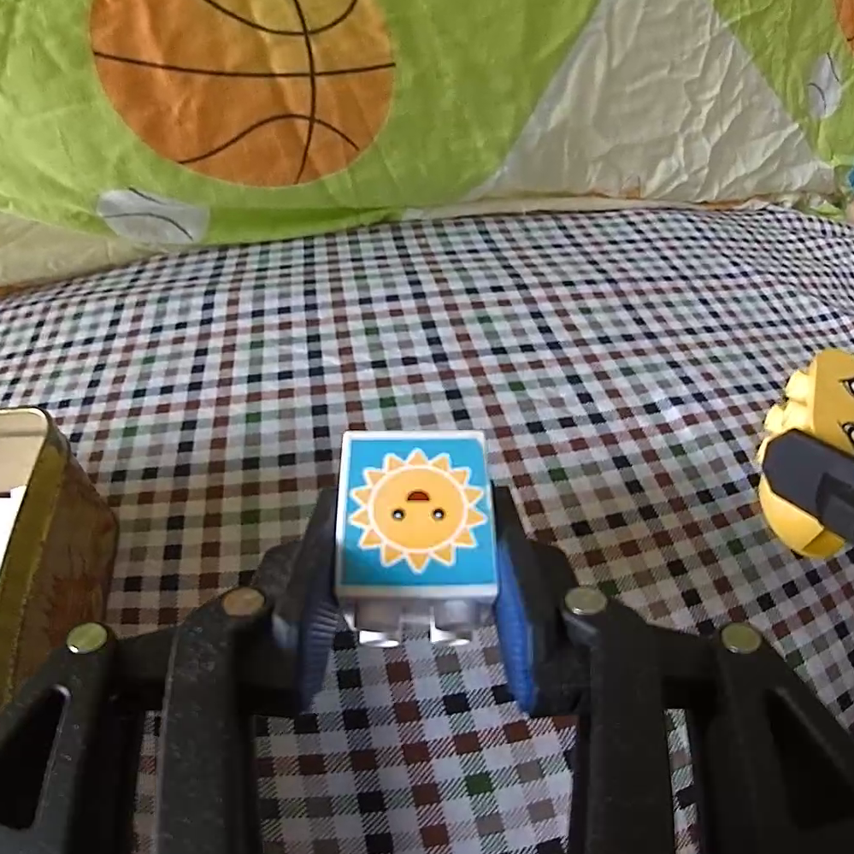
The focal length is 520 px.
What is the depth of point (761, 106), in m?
0.314
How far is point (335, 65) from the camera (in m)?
0.231
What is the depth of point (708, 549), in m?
0.155
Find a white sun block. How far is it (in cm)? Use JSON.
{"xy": [416, 513], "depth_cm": 10.1}
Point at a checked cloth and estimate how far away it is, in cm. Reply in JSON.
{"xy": [621, 355], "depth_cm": 23.6}
